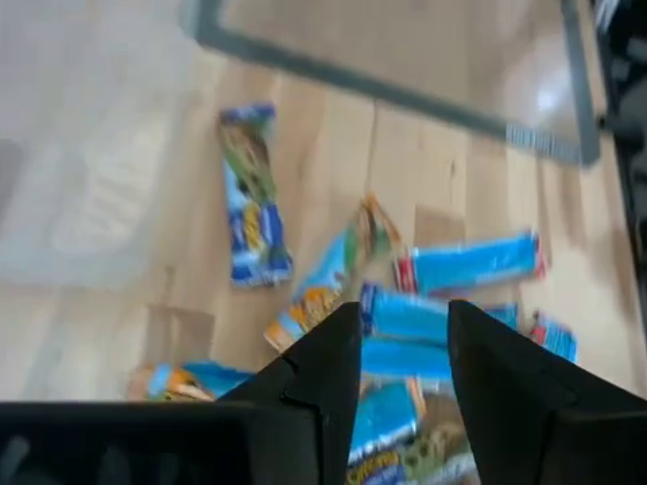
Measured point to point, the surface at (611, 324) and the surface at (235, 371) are 0.317 m apart.
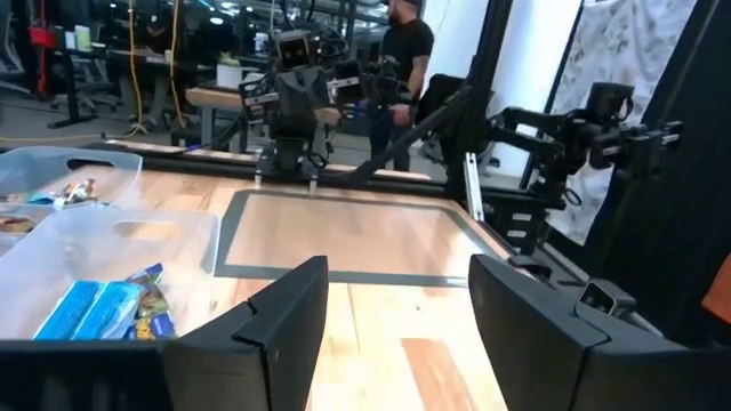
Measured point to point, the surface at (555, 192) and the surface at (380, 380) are 0.720 m apart.
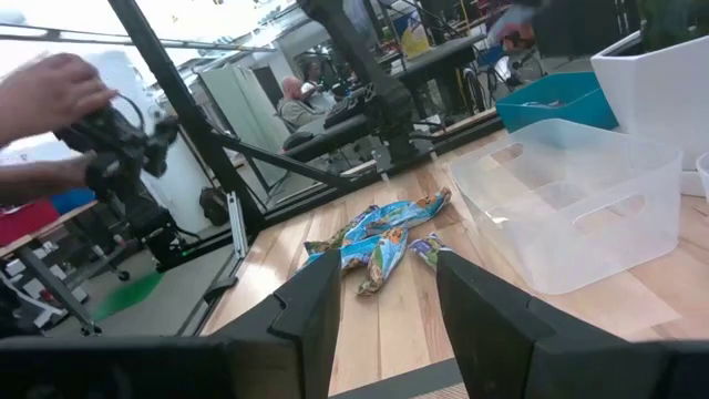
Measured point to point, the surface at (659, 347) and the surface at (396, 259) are 0.400 m apart.
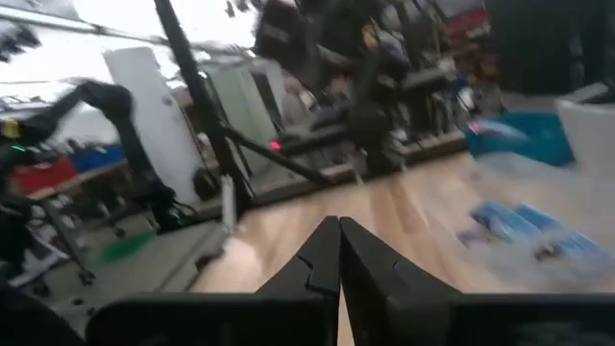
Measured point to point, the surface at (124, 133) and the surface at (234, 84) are 4.075 m apart.
